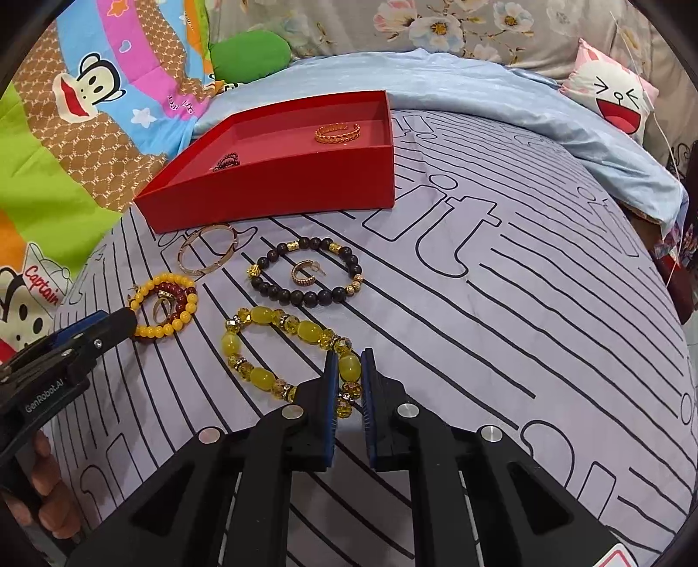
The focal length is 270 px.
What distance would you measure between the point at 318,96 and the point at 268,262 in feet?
0.947

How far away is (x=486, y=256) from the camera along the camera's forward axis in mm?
158

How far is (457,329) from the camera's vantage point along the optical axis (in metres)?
0.132

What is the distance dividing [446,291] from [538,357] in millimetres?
65

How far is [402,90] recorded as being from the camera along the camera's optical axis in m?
0.345

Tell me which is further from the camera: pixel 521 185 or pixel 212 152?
pixel 212 152

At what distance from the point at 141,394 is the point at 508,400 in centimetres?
20.9

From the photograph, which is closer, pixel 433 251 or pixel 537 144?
pixel 433 251

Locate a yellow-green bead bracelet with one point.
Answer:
[262, 375]

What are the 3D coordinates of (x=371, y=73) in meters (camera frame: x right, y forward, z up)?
(0.051, 0.486, 0.526)

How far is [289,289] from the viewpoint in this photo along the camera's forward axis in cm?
16.2

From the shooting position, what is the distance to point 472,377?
115mm

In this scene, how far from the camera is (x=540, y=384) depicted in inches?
4.16

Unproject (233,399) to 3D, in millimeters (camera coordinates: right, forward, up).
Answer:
(-61, 123, -54)

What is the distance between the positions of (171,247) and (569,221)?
357mm

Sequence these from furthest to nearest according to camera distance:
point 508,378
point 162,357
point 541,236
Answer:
1. point 541,236
2. point 162,357
3. point 508,378

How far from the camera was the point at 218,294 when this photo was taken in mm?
166

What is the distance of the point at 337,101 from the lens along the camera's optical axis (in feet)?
1.016
